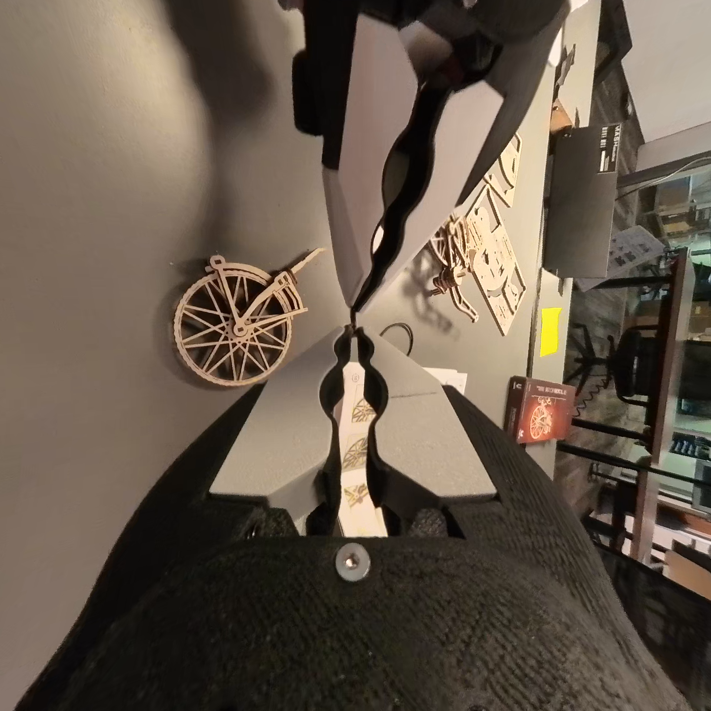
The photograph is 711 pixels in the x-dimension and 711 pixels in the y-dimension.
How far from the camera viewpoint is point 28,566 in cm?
13.0

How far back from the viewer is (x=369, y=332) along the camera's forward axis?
12.6 centimetres

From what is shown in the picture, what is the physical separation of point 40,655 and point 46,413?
0.110 meters

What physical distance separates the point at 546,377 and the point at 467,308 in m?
0.320

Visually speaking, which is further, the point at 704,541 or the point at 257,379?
the point at 704,541

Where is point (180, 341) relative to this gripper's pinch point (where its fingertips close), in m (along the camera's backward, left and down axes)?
(-0.001, 0.090, 0.006)

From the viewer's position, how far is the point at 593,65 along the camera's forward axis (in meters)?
0.542

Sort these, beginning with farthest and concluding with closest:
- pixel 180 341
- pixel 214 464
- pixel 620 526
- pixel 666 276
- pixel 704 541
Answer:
1. pixel 704 541
2. pixel 666 276
3. pixel 620 526
4. pixel 180 341
5. pixel 214 464

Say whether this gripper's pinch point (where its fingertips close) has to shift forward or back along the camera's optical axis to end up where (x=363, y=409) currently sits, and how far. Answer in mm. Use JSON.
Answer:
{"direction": "forward", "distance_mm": 81}

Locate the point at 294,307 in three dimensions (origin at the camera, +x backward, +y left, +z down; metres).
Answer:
(-0.197, 0.040, -0.031)

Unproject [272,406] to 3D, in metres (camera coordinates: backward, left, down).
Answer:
(-0.088, 0.024, 0.015)

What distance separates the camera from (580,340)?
2.872 m

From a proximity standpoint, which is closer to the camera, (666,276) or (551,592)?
(551,592)

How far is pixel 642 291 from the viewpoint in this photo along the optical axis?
4.771 meters

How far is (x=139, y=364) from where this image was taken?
0.149 metres

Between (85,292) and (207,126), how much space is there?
107mm

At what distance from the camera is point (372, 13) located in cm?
9.0

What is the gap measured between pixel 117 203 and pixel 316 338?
12.7 centimetres

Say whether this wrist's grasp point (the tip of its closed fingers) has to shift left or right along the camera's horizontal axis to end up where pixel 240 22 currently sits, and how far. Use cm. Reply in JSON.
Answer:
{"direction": "left", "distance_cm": 6.4}

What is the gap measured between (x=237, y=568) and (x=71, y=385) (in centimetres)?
13.9

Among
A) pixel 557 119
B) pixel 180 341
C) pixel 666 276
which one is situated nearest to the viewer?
pixel 180 341

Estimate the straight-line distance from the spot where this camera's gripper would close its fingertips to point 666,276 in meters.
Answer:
2.664

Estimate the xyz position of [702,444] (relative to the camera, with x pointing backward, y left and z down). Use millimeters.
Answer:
(-4984, -5800, 1482)

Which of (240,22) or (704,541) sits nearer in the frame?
(240,22)

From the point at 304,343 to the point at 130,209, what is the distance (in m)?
0.115

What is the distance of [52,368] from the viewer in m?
0.130

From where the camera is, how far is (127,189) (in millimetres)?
141
